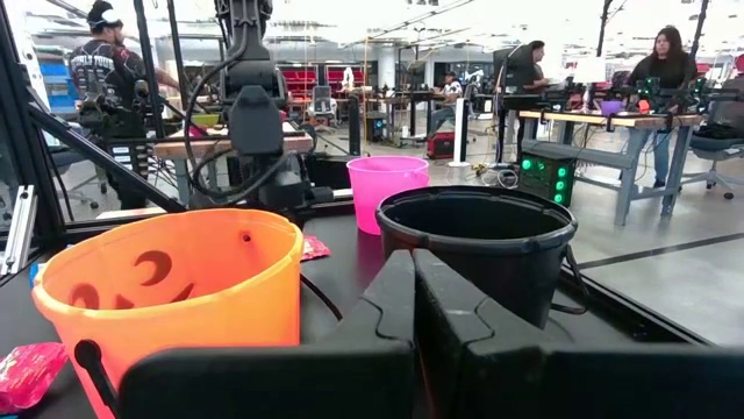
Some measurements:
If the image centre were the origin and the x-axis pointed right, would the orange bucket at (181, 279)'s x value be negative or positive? Negative.
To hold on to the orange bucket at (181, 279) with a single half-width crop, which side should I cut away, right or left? Right.
